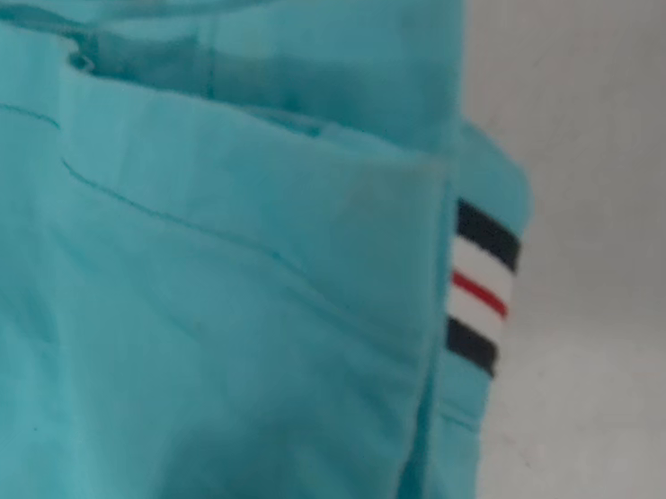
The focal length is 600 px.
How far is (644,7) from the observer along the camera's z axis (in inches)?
5.44

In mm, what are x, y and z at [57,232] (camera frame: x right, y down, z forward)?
(-58, -3, 119)

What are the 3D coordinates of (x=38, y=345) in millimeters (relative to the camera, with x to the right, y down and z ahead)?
(-64, 20, 123)

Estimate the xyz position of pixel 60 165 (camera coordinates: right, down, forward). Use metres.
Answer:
(-0.057, -0.017, 0.118)

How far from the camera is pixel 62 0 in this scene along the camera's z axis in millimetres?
121

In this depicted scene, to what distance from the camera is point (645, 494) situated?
149mm

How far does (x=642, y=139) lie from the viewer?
14.1cm

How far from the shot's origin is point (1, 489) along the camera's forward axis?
0.13m

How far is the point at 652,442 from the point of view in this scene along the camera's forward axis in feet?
0.48

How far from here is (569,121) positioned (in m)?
0.14

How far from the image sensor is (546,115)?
0.462 ft

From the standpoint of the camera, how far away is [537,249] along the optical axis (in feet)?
0.47
